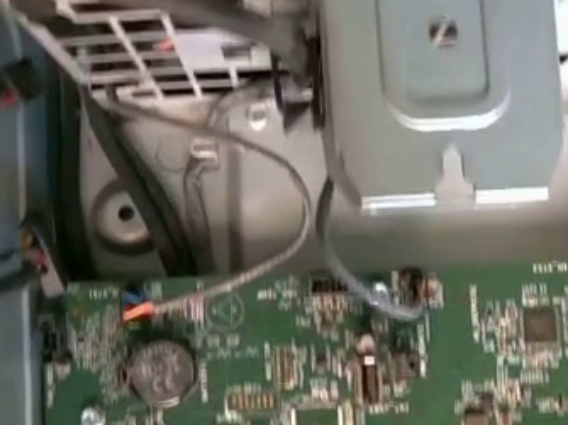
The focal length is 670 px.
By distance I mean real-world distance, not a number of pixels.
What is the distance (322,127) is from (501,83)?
0.140 feet

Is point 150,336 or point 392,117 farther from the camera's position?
point 150,336

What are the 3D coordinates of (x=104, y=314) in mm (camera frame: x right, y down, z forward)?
(-59, 34, 218)

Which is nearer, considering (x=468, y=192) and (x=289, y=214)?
(x=468, y=192)

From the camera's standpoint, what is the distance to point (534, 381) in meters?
0.21

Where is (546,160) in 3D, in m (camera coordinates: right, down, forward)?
(0.055, -0.011, 0.140)

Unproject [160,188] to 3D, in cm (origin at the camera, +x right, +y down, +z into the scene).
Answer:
(-4.3, -0.8, 23.8)

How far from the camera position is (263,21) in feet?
0.47

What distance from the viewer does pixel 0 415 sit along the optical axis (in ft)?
0.62

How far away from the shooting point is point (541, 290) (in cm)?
21.6

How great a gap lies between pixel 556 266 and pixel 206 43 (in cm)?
13.1

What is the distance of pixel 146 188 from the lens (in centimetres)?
23.4

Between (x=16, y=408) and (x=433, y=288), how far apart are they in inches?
5.37

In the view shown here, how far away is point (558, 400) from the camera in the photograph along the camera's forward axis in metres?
0.21

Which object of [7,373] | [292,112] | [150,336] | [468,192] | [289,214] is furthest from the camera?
[289,214]

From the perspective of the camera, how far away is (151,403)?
0.21 m

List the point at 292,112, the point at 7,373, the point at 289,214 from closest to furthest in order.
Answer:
1. the point at 292,112
2. the point at 7,373
3. the point at 289,214

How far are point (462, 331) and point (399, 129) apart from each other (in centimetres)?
9.9

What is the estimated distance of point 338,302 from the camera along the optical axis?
0.712 ft

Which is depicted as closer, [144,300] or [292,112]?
[292,112]

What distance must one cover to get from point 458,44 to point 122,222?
138 millimetres

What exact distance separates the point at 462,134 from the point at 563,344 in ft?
0.36

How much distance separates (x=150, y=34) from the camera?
182 mm
